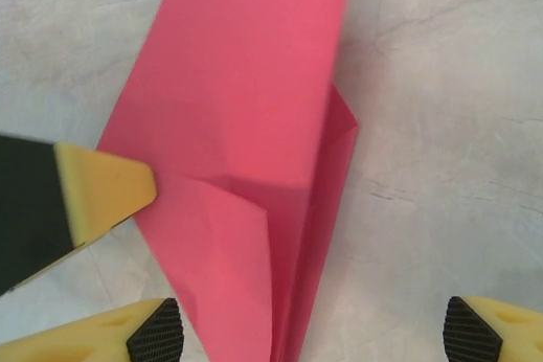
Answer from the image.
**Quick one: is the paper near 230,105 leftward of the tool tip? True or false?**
true

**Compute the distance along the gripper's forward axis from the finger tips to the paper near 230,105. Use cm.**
around 10.5 cm

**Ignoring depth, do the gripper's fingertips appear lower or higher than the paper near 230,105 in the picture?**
lower

